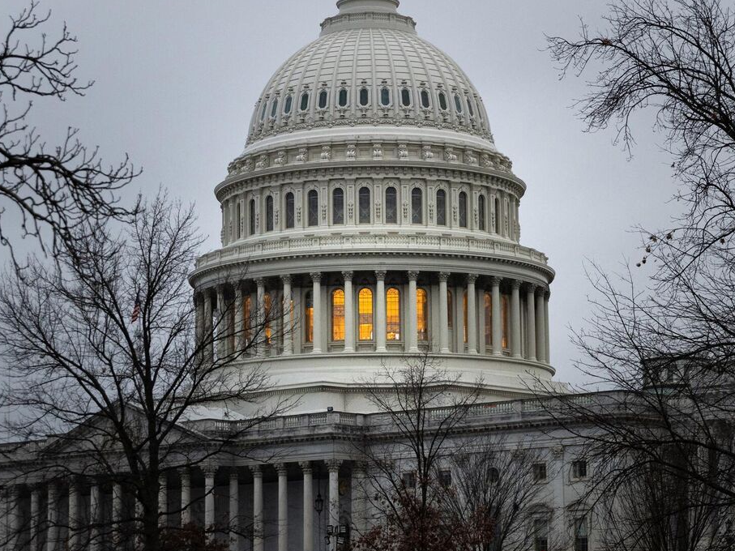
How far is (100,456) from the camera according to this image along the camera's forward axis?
56271 mm

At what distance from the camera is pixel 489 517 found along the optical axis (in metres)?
80.6

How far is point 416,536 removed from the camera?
2493 inches

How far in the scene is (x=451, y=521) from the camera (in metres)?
75.3

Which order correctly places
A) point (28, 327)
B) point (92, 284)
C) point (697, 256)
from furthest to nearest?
point (28, 327) → point (92, 284) → point (697, 256)

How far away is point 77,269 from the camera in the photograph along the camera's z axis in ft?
58.2

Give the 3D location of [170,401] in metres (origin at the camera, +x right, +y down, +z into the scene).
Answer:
(-5.86, 3.75, 56.38)

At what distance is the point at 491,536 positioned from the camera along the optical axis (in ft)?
245

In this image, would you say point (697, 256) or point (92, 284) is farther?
point (92, 284)

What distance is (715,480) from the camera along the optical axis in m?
25.9

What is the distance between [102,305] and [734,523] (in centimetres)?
2858

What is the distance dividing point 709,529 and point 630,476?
51099 millimetres

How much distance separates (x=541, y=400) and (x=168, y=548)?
3493 centimetres

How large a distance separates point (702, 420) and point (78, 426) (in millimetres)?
38787

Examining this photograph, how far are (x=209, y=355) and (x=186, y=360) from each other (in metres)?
2.33

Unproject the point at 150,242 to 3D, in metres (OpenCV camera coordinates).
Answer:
(-6.49, -0.98, 56.53)

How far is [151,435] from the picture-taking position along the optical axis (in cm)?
5544

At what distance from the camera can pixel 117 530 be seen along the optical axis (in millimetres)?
59525

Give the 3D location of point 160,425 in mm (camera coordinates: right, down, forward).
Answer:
(-6330, 4589, 57784)

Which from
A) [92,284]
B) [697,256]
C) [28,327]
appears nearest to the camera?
[697,256]

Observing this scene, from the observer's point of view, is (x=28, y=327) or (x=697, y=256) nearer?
(x=697, y=256)

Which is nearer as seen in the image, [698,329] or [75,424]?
[698,329]

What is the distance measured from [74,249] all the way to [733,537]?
2296cm
